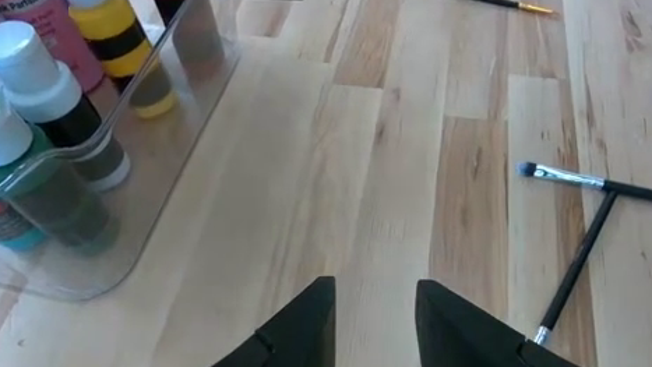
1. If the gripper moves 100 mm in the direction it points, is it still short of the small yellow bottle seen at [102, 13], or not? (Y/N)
Y
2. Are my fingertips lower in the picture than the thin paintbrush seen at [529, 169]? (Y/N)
Y.
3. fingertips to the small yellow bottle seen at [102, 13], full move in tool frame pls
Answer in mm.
The hand-frame displacement from the fingertips to the small yellow bottle seen at [102, 13] is 145 mm to the left, 83 mm up and 183 mm forward.
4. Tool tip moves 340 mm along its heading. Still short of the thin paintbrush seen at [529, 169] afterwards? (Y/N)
N
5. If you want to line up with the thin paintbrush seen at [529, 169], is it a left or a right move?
The answer is right.
